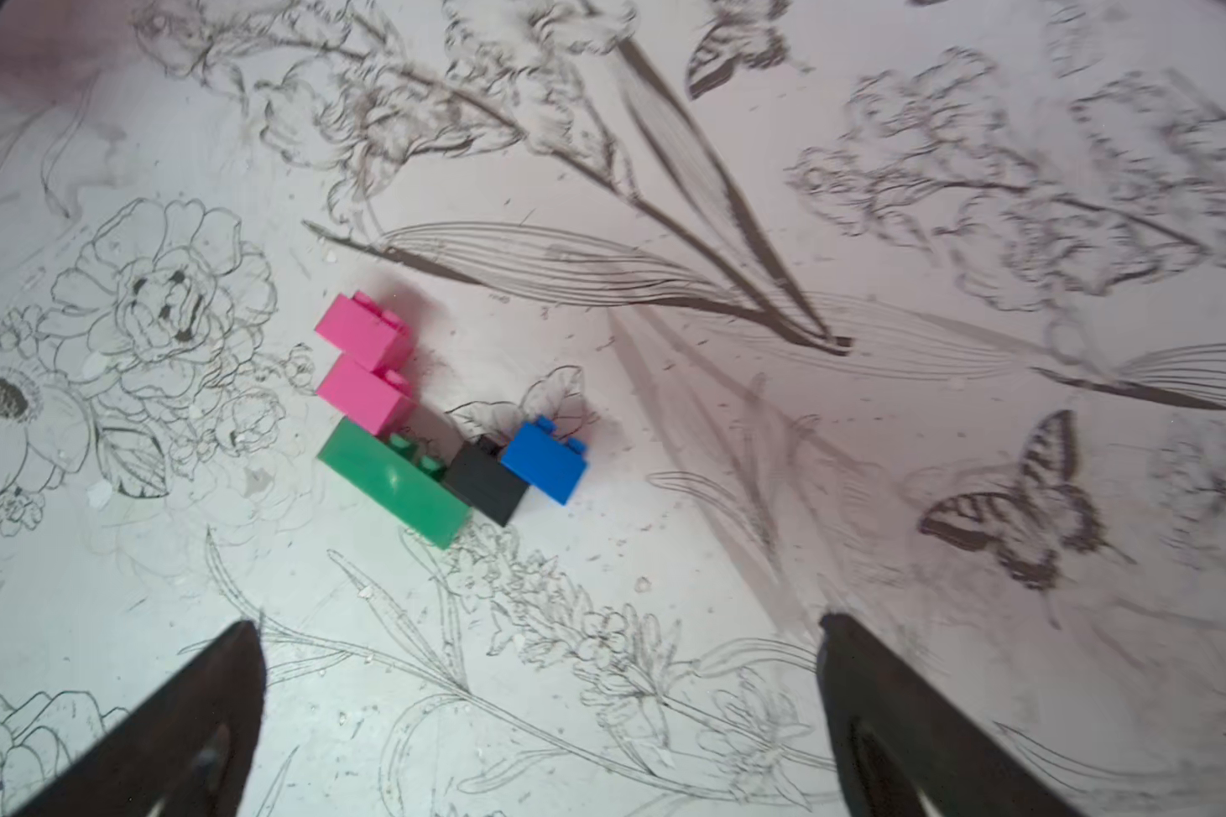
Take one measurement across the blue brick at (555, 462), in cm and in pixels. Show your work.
Real size ≈ 3.1 cm
Edge pixels: (515, 435), (579, 478)
Size in the image = √((579 - 515)² + (478 - 435)²) = 77 px
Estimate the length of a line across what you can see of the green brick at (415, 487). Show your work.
Real size ≈ 6.5 cm
Edge pixels: (334, 428), (464, 523)
Size in the image = √((464 - 334)² + (523 - 428)²) = 161 px
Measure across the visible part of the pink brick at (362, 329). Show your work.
Real size ≈ 3.7 cm
Edge pixels: (330, 308), (404, 358)
Size in the image = √((404 - 330)² + (358 - 308)²) = 89 px
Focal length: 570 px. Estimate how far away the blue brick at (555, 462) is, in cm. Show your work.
Depth = focal length · real size / size in the image = 570 · 3.1 / 77 = 22.9 cm
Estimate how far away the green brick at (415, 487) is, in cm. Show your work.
Depth = focal length · real size / size in the image = 570 · 6.5 / 161 = 23.0 cm
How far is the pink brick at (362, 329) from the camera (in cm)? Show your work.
Depth = focal length · real size / size in the image = 570 · 3.7 / 89 = 23.7 cm
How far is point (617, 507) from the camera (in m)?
0.256
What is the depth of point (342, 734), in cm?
23.6
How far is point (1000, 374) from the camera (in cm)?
26.8
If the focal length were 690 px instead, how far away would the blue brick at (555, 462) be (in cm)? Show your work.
Depth = focal length · real size / size in the image = 690 · 3.1 / 77 = 27.8 cm
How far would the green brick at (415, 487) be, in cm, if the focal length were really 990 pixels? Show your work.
Depth = focal length · real size / size in the image = 990 · 6.5 / 161 = 40.0 cm
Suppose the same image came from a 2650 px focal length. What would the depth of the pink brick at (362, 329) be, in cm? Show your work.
Depth = focal length · real size / size in the image = 2650 · 3.7 / 89 = 110.2 cm
